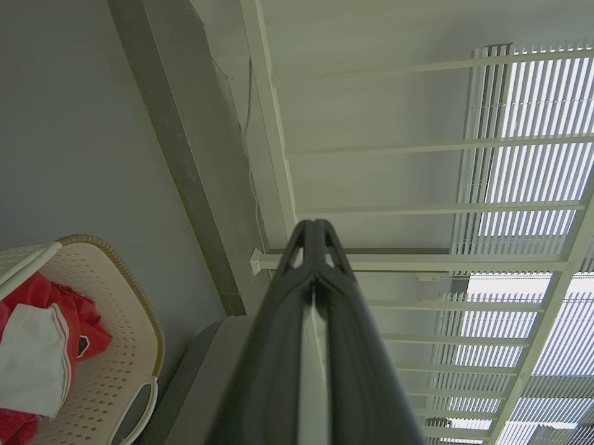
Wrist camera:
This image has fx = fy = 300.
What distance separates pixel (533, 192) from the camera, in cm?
84.2
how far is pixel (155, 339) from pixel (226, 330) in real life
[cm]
26.8
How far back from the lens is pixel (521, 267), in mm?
905
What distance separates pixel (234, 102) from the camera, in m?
0.957
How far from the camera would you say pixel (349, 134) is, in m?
0.963
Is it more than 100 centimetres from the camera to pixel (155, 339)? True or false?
False.
